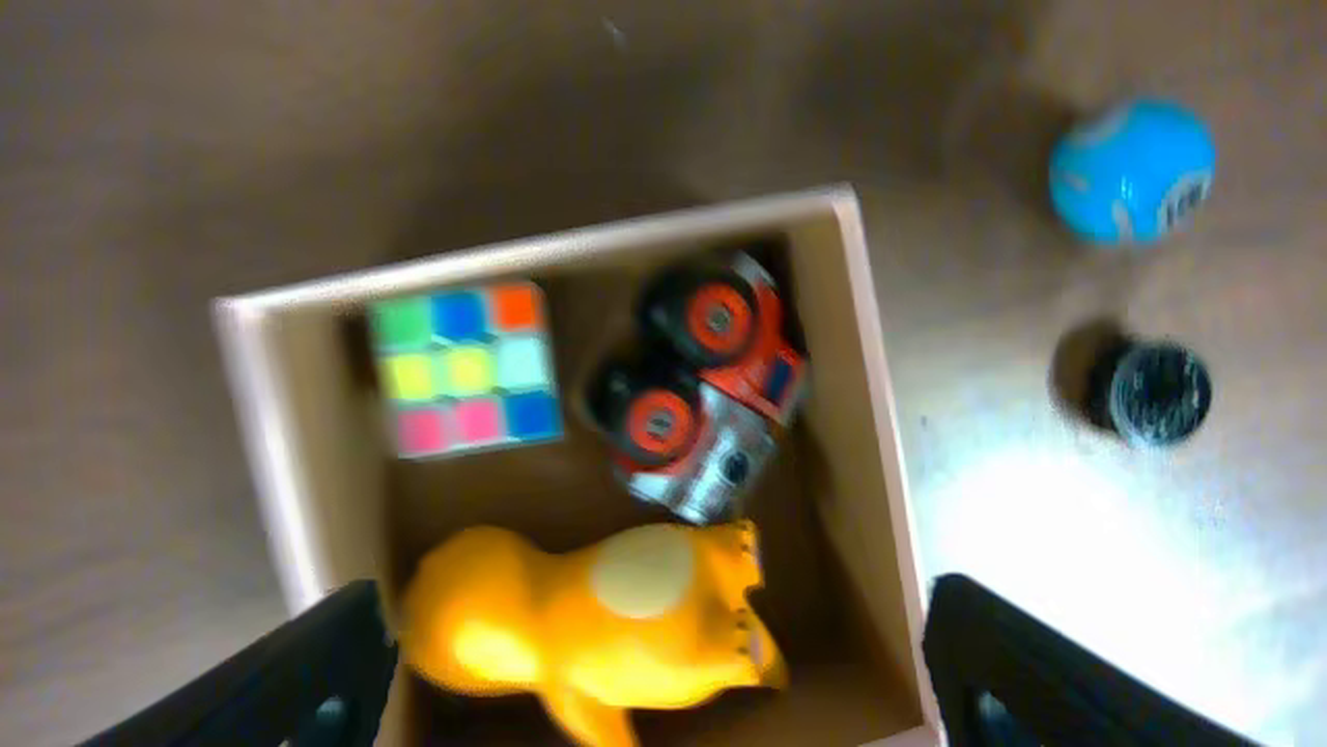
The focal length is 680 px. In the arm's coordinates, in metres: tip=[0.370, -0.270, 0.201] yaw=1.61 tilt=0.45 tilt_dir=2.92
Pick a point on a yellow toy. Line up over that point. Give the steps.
Yellow toy: at (614, 625)
Spot straight below the gripper: (610, 455)
Offset right in the picture ≈ 0.001 m
Offset up in the picture ≈ -0.056 m
Picture right, in the arm's axes = (cos(yaw), sin(yaw)) = (cos(1.61), sin(1.61)) = (-0.039, 0.999)
Picture up, in the arm's axes = (-sin(yaw), cos(yaw)) = (-0.999, -0.039)
Move = offset right * picture right + offset up * picture up = 0.001 * (-0.039, 0.999) + (-0.056) * (-0.999, -0.039) = (0.056, 0.003) m
New position = tip + move = (0.370, -0.270) + (0.056, 0.003) = (0.426, -0.267) m
Length of the move = sqrt(0.056^2 + 0.003^2) = 0.056 m
Lined up before moving (within 0.02 m)? 0.056 >= 0.02, so no
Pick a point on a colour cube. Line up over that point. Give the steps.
Colour cube: at (463, 353)
Spot straight below the gripper: (610, 455)
Offset right in the picture ≈ -0.053 m
Offset up in the picture ≈ 0.037 m
Picture right, in the arm's axes = (cos(yaw), sin(yaw)) = (cos(1.61), sin(1.61)) = (-0.039, 0.999)
Picture up, in the arm's axes = (-sin(yaw), cos(yaw)) = (-0.999, -0.039)
Move = offset right * picture right + offset up * picture up = -0.053 * (-0.039, 0.999) + 0.037 * (-0.999, -0.039) = (-0.035, -0.054) m
New position = tip + move = (0.370, -0.270) + (-0.035, -0.054) = (0.335, -0.324) m
Length of the move = sqrt((-0.035)^2 + (-0.054)^2) = 0.064 m
Lined up before moving (within 0.02 m)? 0.064 >= 0.02, so no
